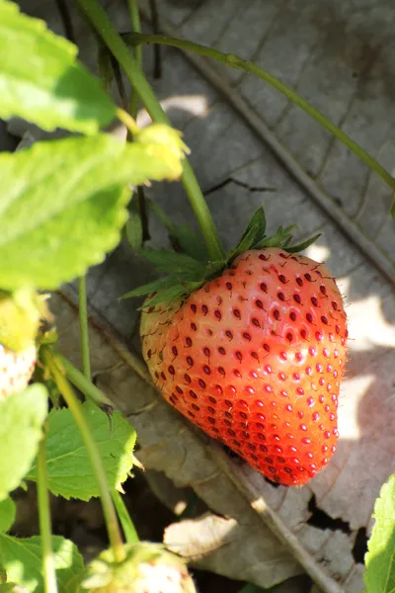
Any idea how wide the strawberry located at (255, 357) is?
32 mm
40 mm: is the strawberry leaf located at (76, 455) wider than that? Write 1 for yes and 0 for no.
0
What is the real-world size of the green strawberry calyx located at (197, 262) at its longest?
35 mm
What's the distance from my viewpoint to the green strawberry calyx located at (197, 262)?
189 mm
